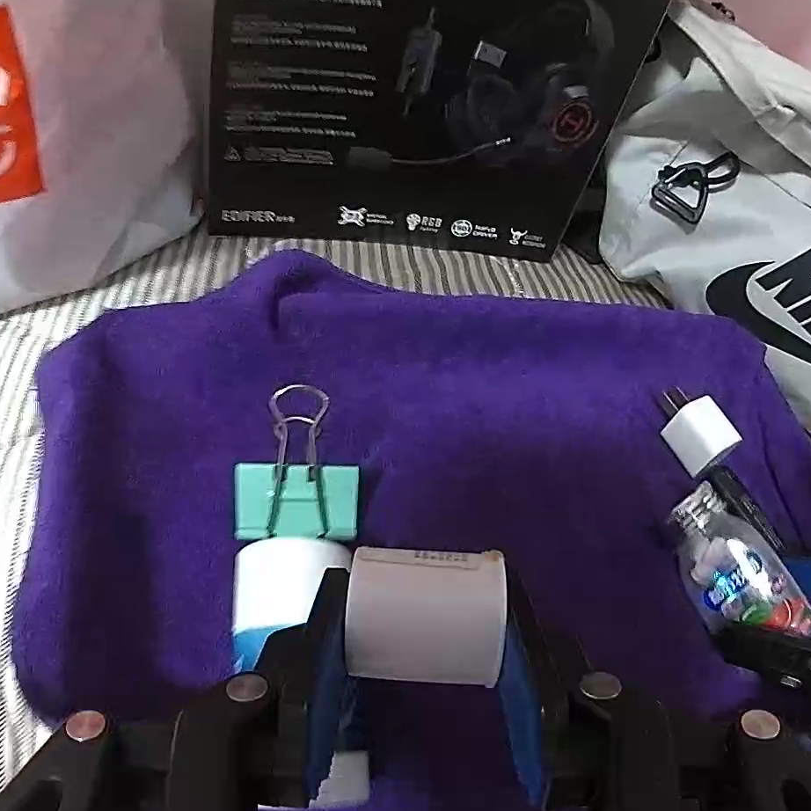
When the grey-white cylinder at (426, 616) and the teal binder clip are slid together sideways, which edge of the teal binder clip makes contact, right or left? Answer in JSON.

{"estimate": "right"}

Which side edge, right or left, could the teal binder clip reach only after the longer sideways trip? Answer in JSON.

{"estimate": "right"}

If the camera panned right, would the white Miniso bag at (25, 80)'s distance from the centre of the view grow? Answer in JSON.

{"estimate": "yes"}

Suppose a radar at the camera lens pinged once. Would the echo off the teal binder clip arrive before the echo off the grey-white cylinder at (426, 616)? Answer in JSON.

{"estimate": "no"}

